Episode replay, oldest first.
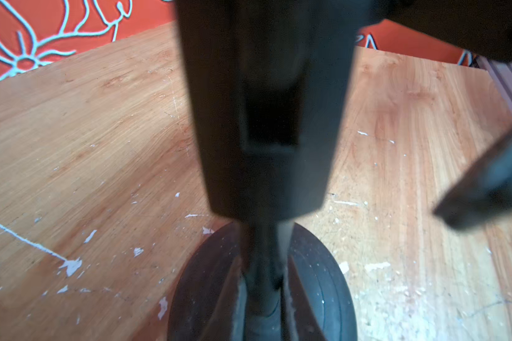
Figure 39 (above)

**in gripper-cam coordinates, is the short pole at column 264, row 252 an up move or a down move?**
up

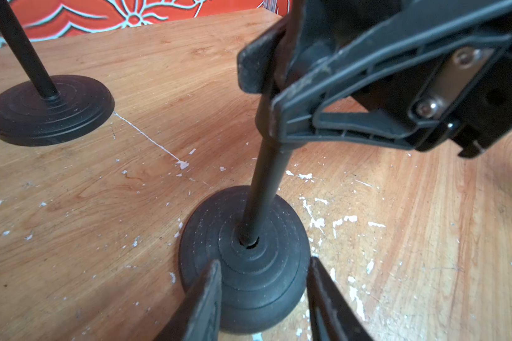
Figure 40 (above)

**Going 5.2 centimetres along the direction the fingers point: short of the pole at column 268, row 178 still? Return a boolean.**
false

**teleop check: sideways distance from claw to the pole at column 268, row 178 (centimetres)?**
right 0.3 centimetres

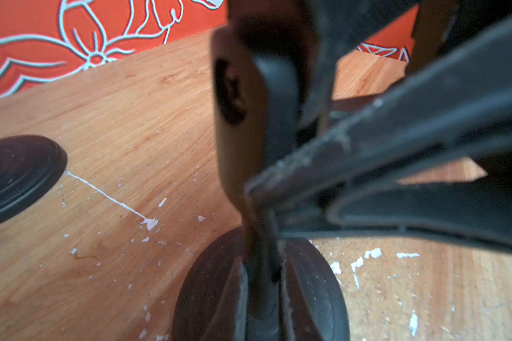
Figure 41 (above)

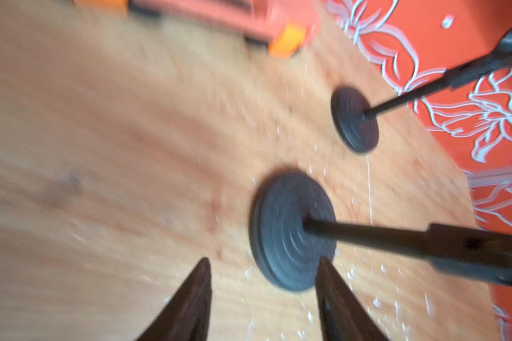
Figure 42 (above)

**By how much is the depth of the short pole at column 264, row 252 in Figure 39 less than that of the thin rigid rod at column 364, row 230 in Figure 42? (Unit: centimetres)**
10.4 centimetres

